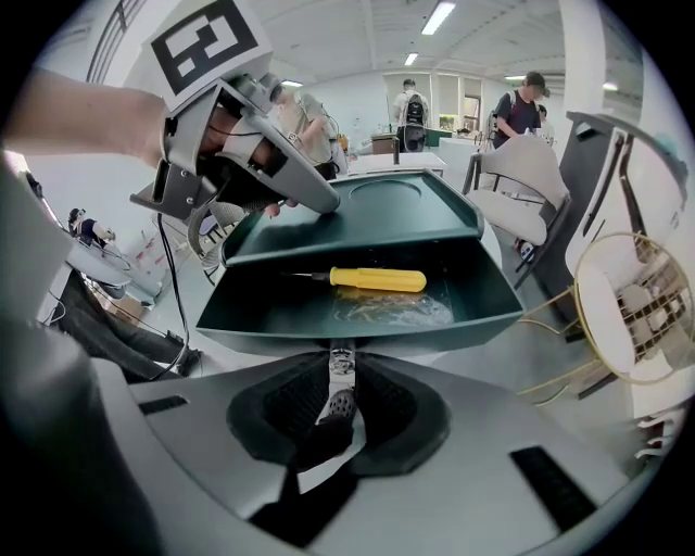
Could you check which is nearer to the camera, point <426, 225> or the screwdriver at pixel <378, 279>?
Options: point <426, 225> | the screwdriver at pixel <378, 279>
point <426, 225>
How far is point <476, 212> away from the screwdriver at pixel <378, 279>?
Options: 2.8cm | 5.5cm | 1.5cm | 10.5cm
10.5cm
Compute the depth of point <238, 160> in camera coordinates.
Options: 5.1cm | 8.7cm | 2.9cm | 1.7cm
8.7cm
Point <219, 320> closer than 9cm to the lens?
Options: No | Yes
No
